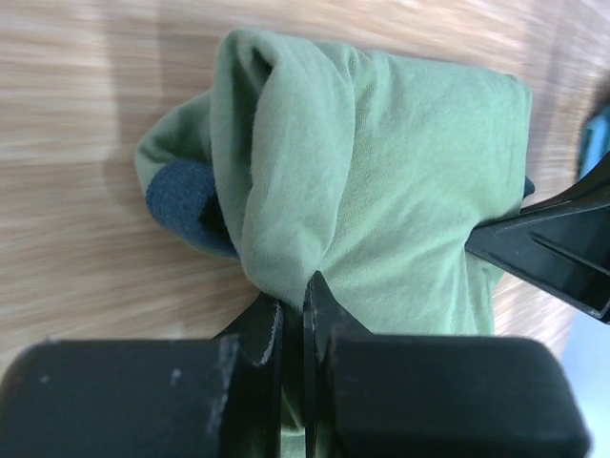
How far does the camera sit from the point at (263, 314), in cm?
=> Around 9.7 centimeters
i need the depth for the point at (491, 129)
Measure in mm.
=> Around 189 millimeters
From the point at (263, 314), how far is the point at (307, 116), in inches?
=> Around 2.2 inches
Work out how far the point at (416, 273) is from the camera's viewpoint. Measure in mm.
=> Around 181 millimeters
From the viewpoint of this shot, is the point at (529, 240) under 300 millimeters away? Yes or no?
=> Yes
